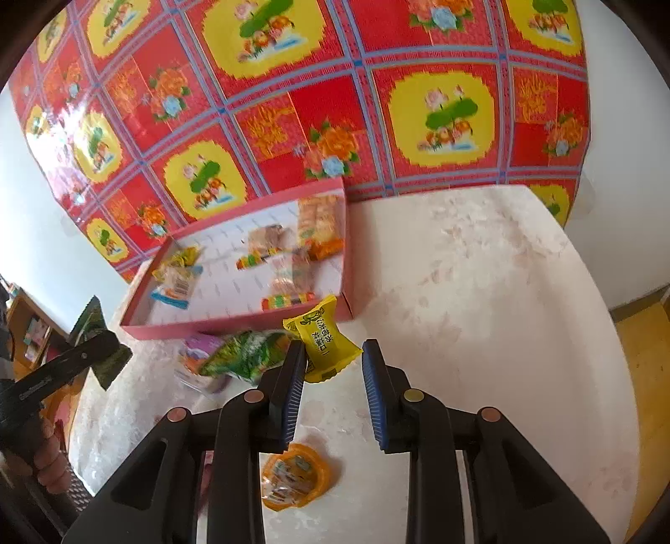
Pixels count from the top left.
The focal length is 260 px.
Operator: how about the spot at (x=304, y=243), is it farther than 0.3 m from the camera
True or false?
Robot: false
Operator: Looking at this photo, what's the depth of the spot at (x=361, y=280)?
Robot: roughly 21.6 cm
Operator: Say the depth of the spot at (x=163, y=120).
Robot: roughly 21.2 cm
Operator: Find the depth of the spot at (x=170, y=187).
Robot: roughly 28.7 cm
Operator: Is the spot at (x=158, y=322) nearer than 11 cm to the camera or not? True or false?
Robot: false
